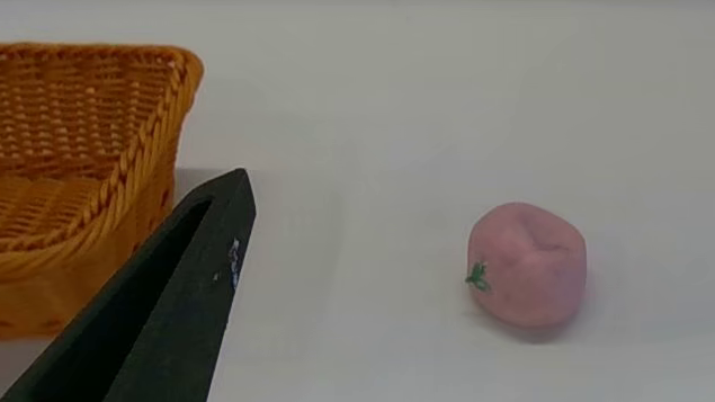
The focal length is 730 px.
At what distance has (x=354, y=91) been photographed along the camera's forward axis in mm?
523

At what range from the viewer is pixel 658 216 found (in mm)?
379

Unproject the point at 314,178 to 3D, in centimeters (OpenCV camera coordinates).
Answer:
(-2.3, -1.3, 44.0)

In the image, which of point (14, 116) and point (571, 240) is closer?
point (571, 240)

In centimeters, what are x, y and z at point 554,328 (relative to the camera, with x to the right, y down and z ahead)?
(9.1, 5.8, 32.4)

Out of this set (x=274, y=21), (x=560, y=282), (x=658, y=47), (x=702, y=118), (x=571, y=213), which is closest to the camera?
(x=560, y=282)

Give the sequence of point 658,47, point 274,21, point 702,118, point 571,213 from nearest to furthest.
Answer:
point 571,213
point 702,118
point 658,47
point 274,21

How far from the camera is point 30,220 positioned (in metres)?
0.431

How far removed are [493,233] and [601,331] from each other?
68 mm

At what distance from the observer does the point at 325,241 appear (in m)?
0.392

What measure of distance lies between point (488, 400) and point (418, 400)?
0.029 metres

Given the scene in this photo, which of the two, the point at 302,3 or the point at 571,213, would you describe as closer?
the point at 571,213

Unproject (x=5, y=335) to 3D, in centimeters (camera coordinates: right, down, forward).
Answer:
(-15.8, 6.1, 35.5)

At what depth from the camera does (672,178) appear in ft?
1.330

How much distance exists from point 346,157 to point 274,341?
153mm

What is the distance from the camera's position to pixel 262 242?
0.396 m

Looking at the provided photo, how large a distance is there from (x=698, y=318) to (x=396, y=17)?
39.0cm

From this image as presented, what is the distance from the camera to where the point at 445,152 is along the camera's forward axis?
0.449m

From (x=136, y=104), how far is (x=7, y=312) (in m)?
0.148

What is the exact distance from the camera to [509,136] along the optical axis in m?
0.457

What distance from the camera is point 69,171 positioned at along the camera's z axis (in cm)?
46.4

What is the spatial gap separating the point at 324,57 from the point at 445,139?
0.152 meters

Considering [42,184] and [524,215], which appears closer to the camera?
[524,215]
